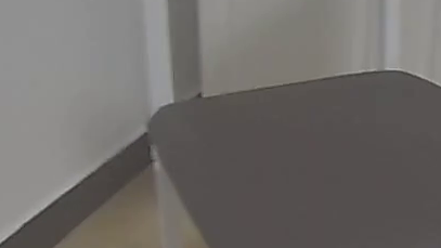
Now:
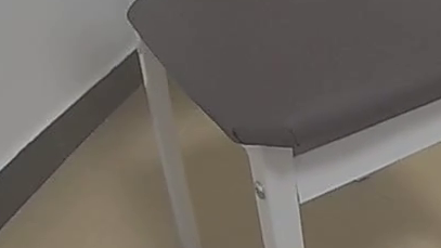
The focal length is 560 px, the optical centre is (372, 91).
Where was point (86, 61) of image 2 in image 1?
[96, 137]
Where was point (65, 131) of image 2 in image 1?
[70, 209]
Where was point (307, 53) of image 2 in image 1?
[324, 208]
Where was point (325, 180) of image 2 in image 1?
out of view
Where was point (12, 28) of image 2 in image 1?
[30, 104]
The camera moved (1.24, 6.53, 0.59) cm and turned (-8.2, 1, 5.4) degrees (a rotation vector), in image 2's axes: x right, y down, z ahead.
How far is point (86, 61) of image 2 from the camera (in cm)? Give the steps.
Match in image 1: (96, 137)
Lens distortion: too large to triangulate
Estimated depth: about 112.8 cm
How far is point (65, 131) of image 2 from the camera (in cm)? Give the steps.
Match in image 1: (70, 209)
Lens distortion: too large to triangulate
Estimated depth: about 106.2 cm
